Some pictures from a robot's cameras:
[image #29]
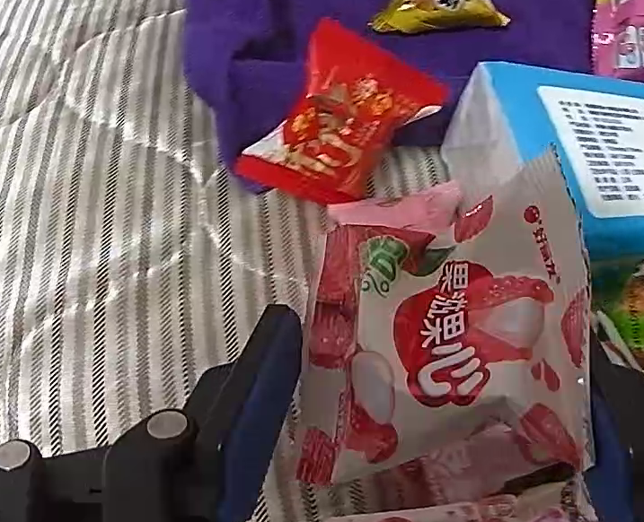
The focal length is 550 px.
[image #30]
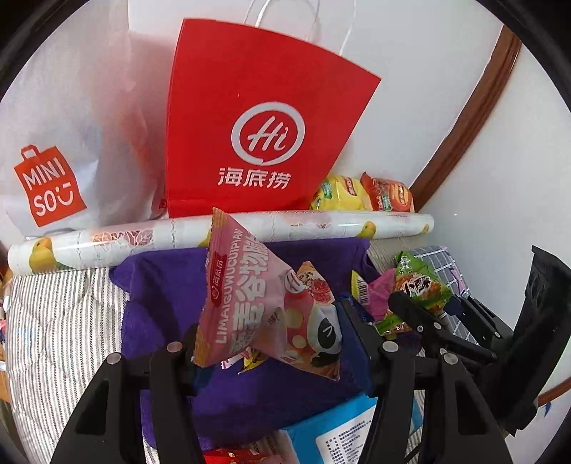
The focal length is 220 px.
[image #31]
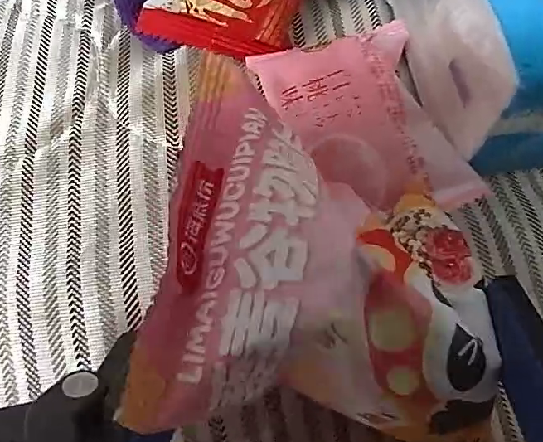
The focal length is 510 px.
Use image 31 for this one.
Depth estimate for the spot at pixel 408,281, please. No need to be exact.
around 9 cm
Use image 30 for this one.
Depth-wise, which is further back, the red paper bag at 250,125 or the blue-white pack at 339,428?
the red paper bag
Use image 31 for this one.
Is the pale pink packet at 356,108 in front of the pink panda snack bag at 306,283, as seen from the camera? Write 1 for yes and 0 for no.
0
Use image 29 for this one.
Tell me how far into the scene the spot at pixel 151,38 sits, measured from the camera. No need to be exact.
around 26 cm
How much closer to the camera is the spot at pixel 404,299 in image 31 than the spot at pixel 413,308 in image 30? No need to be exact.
5 cm
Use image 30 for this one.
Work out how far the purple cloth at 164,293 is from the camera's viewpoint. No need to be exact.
around 22 cm
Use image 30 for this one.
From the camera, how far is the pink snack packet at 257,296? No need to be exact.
around 8 cm
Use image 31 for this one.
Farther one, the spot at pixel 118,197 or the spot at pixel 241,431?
the spot at pixel 118,197
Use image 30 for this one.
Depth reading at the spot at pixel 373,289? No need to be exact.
around 26 cm
